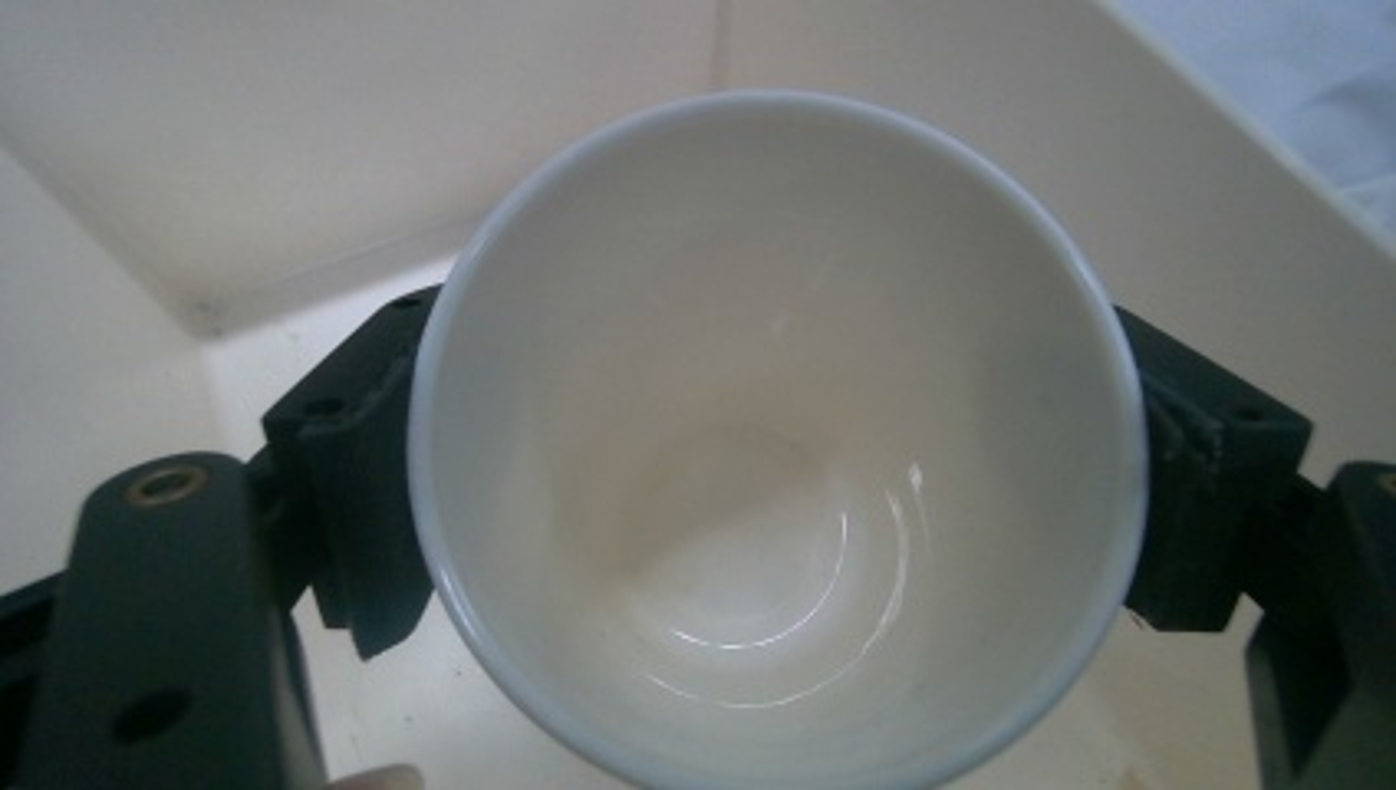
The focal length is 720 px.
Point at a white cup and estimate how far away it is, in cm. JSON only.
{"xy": [775, 409], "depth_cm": 13.1}
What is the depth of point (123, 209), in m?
0.210
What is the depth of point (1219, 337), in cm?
13.4
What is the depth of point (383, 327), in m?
0.090
